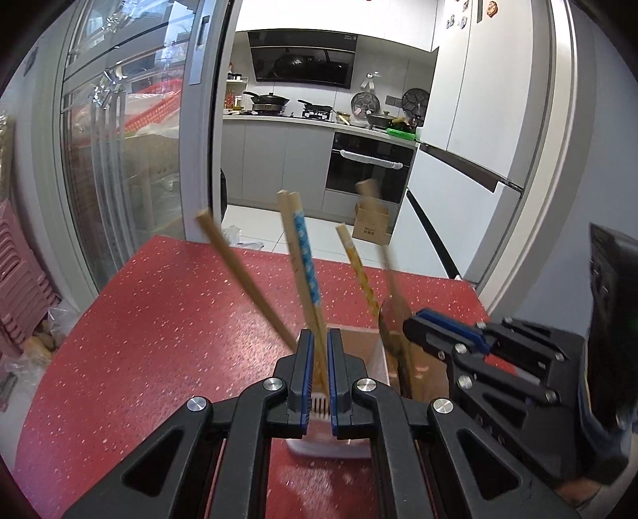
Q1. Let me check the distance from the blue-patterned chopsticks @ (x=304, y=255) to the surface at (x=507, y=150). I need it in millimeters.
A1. Somewhere around 561 mm.

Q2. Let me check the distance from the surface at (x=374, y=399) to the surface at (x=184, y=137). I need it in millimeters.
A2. Somewhere around 505 mm.

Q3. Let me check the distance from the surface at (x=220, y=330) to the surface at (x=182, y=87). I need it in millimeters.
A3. Somewhere around 439 mm.

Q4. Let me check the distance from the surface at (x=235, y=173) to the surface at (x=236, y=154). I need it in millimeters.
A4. Somewhere around 162 mm.

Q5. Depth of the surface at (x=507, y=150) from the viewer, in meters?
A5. Approximately 0.39 m.

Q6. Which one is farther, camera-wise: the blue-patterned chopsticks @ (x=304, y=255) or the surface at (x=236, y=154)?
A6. I'd go with the surface at (x=236, y=154).

